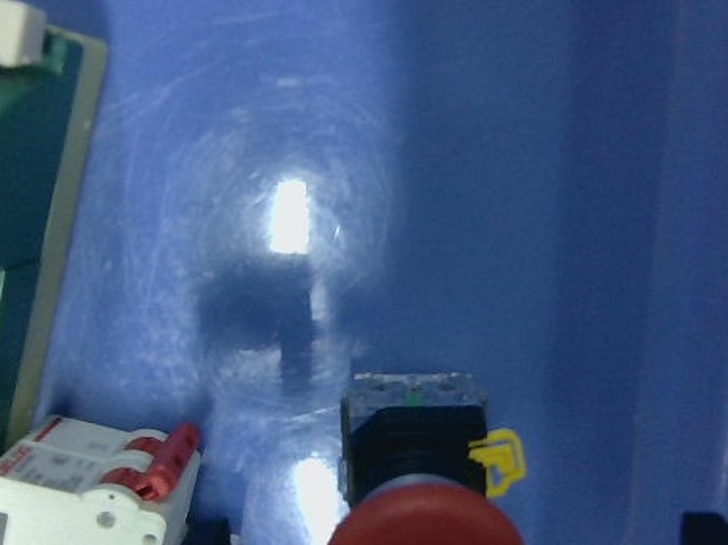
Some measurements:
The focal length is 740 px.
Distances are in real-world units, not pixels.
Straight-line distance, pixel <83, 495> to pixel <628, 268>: 5.8 inches.
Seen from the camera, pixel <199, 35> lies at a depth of 7.1 inches.
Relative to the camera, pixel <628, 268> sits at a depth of 7.6 inches.
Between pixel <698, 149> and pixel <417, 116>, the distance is 2.7 inches.
